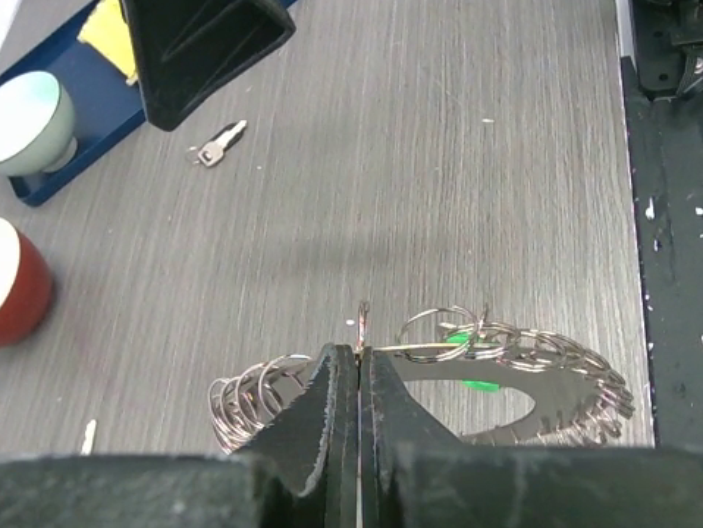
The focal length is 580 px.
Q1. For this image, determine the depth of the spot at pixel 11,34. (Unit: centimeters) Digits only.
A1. 74.3

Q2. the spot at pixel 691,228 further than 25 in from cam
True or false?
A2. false

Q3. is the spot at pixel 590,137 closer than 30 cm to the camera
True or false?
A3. false

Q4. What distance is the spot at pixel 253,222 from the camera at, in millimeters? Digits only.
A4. 473

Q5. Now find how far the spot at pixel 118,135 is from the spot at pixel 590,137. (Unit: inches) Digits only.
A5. 17.0

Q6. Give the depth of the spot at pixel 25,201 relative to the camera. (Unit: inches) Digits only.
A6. 22.4

